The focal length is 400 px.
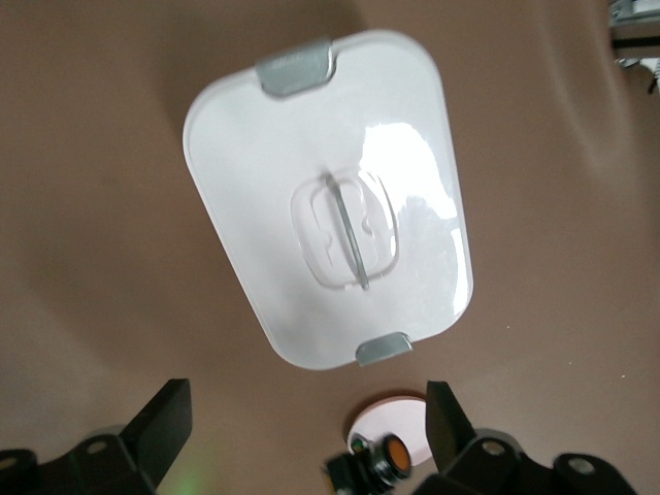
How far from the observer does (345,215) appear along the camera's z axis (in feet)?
1.261

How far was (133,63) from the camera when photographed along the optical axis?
0.446 metres

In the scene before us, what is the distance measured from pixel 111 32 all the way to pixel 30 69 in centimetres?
10.0

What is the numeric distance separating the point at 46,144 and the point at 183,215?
172 millimetres

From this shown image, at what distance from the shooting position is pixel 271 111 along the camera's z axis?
338mm

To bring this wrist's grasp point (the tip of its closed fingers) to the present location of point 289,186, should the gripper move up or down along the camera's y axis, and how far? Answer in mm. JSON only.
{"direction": "up", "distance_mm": 123}

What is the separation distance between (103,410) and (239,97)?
577 mm

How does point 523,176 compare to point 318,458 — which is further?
point 318,458

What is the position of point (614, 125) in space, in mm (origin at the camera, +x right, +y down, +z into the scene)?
(382, -172, 538)

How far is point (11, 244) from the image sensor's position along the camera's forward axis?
20.27 inches

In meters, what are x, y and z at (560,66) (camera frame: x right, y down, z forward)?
(0.286, -0.233, 0.498)

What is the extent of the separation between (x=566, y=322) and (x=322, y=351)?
1.526ft

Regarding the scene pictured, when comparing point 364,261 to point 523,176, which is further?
point 523,176

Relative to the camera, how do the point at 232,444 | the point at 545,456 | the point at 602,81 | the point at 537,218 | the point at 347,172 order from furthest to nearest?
the point at 545,456, the point at 232,444, the point at 537,218, the point at 602,81, the point at 347,172

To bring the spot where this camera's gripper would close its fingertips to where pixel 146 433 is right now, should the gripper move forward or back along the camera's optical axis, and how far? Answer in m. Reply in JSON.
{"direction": "back", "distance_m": 0.048}

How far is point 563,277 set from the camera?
633 mm

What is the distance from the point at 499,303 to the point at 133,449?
620 mm

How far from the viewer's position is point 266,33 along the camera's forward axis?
450mm

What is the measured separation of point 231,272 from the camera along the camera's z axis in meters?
0.565

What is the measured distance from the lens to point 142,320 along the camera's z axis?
581mm

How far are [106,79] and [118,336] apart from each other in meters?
0.355

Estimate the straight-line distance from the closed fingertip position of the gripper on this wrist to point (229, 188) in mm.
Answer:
245

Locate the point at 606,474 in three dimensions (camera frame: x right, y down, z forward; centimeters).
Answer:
(6.4, 5.2, 9.3)

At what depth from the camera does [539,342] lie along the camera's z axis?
2.249ft

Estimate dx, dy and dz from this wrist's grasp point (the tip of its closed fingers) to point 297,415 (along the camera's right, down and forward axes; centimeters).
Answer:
(-5.2, 22.1, 52.7)

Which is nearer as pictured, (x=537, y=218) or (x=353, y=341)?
(x=353, y=341)

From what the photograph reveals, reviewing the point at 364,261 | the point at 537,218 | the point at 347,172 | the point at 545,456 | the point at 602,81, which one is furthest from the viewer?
the point at 545,456
